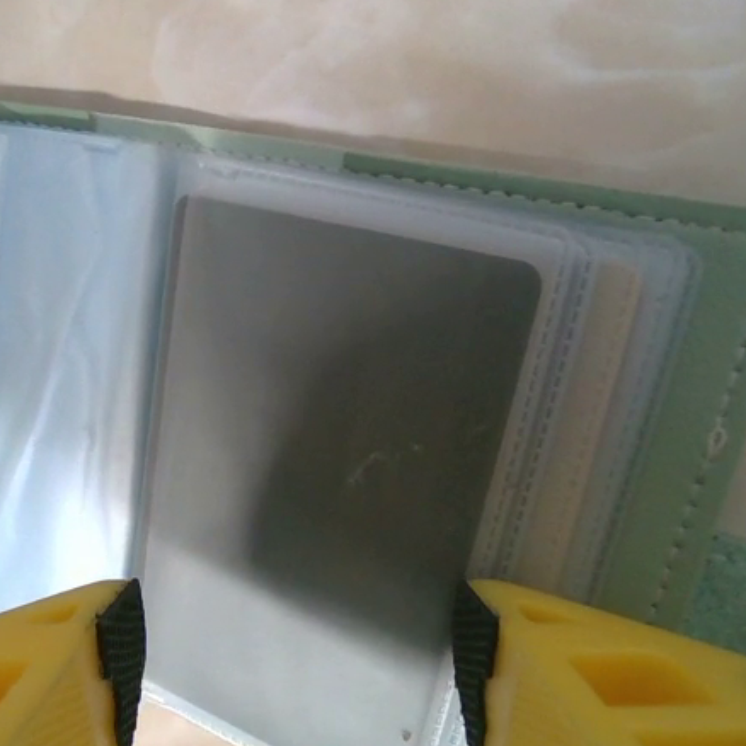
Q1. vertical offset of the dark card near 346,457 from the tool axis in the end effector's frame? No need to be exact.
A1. 16 millimeters up

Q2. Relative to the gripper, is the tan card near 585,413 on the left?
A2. no

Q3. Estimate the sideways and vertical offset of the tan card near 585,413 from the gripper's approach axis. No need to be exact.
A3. 37 millimeters right; 28 millimeters up

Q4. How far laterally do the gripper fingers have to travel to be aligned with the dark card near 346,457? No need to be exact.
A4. 7 millimeters right

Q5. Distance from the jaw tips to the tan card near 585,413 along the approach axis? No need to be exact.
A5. 6 millimeters

